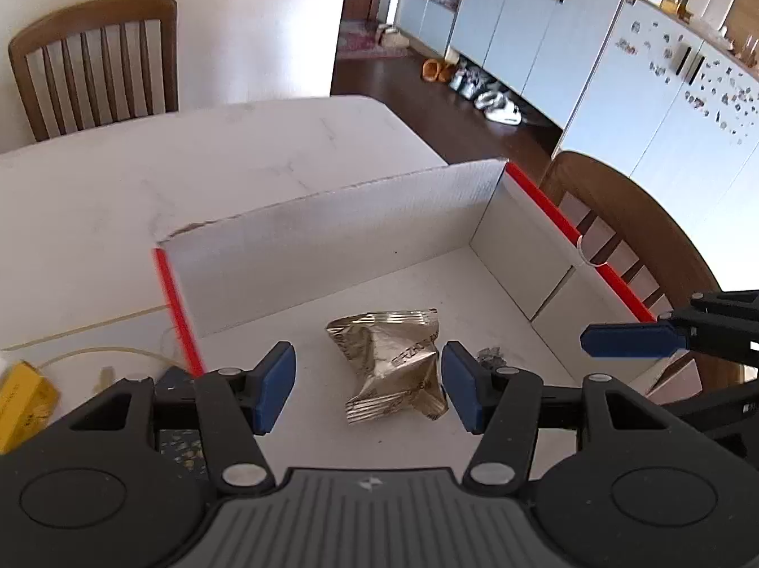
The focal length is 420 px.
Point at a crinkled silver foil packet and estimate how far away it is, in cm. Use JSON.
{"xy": [394, 365], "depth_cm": 26.7}
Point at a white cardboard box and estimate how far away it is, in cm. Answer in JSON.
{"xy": [374, 235], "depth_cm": 33.1}
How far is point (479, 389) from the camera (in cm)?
9.9
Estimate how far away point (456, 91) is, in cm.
239.1
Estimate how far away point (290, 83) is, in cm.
129.5
